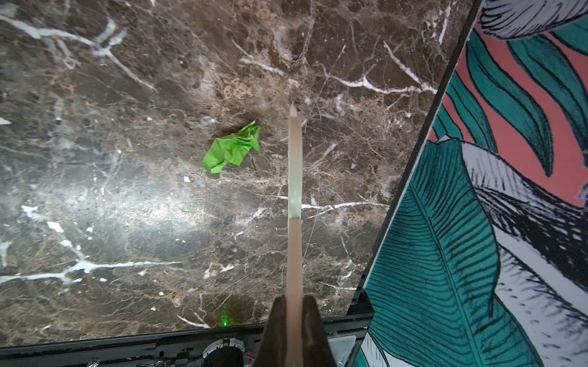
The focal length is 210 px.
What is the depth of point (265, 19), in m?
0.210
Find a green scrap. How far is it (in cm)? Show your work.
Location: (231, 147)
Endpoints: (202, 163), (258, 137)
Size in pixels = √((258 - 202)² + (163 - 137)²) = 62 px
True size ≈ 6.6 cm
Distance = focal length · true size / size in pixels = 210 · 6.6 / 62 = 22.4 cm
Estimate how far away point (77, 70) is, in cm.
18.2
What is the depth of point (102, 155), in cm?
20.9
